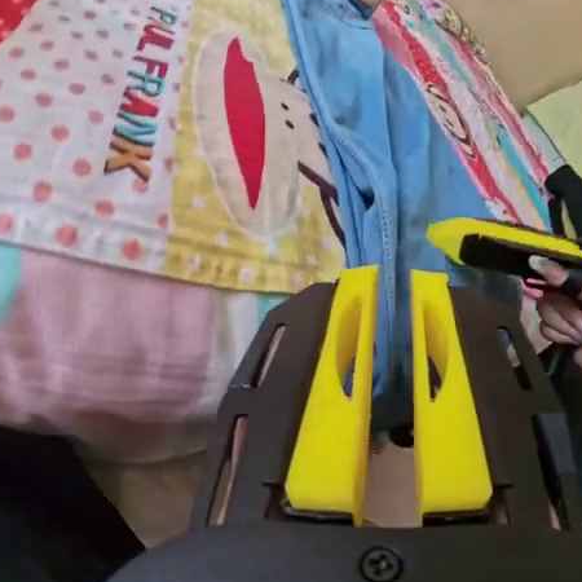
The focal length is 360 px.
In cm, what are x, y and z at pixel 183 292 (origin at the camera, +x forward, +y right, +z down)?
(21.1, -6.3, 0.1)

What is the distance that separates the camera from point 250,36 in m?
0.355

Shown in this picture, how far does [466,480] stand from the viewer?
59 mm

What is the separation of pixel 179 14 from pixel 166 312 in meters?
0.294

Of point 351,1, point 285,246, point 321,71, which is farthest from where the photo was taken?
point 351,1

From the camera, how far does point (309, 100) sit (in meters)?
0.356

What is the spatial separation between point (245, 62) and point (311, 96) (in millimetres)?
82

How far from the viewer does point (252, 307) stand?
9.35 inches

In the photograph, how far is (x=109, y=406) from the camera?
7.89 inches

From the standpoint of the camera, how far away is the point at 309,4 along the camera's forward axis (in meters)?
0.483

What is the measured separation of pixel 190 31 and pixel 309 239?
0.234m

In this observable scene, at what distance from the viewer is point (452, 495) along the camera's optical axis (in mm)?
58

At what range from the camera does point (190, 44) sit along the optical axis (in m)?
0.283

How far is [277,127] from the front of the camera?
0.294 m

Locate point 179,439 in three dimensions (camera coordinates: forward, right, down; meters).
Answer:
(0.254, -0.085, 0.105)

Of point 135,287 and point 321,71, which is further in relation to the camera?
point 321,71

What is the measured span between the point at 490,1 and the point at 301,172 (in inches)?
93.67

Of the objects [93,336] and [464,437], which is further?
[93,336]

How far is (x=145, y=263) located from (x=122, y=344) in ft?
0.147

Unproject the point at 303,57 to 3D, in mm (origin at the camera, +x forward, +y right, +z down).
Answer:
(390, -1, -277)

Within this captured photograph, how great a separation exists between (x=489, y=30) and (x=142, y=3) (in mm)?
2453

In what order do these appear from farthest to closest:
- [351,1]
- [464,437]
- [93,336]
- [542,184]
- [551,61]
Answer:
[551,61] → [542,184] → [351,1] → [93,336] → [464,437]

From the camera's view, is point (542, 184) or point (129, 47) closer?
point (129, 47)
